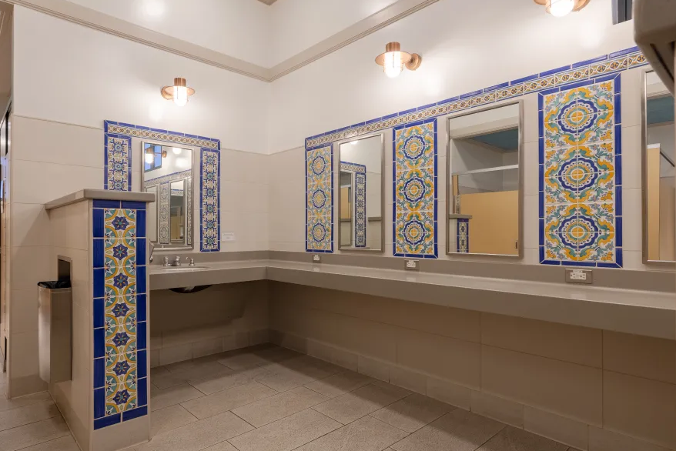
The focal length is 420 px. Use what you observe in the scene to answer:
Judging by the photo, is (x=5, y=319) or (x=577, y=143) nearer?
(x=577, y=143)

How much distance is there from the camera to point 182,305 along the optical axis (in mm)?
3666

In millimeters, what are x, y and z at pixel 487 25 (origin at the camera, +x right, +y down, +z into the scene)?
(932, -1272, 2778)

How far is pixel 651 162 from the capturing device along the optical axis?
221 centimetres

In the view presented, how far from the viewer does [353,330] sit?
11.8 feet

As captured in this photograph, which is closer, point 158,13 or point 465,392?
point 465,392

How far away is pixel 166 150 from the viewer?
351 centimetres

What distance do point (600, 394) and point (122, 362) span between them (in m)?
2.57

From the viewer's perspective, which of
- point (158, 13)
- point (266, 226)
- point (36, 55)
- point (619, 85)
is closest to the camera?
point (619, 85)

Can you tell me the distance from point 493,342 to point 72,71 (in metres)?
3.55

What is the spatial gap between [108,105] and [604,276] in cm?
353

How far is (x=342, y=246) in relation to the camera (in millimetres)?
3609

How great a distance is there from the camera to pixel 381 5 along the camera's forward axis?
11.1ft

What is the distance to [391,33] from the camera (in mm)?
3314

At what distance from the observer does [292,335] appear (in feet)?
13.5

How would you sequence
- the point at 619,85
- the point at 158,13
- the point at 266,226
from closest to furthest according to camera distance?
the point at 619,85
the point at 158,13
the point at 266,226

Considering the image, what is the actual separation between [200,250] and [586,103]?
9.99 ft

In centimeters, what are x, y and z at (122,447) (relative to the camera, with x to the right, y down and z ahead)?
(-118, 121, 218)

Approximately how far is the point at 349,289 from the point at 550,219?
1.25 meters

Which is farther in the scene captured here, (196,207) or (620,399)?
(196,207)

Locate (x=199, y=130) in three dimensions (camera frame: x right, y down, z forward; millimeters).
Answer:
(-1311, -891, 3780)

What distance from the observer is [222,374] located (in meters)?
3.35

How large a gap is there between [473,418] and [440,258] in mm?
1020
